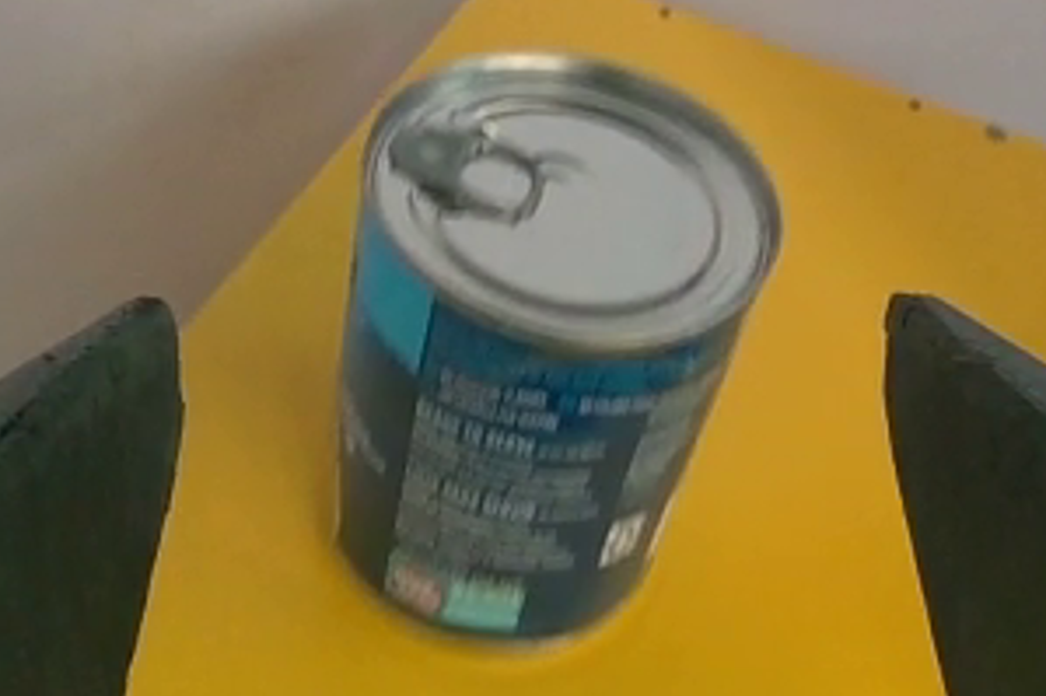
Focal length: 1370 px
From end to end, how long is the can?
The longest side of the can is approximately 5.1 inches.
Can you estimate how wide the can actually is?
The can measures 3.0 inches across.
Work out how far the can is from the camera's viewpoint.
Judging by eye, the can is 9.8 inches from the camera.
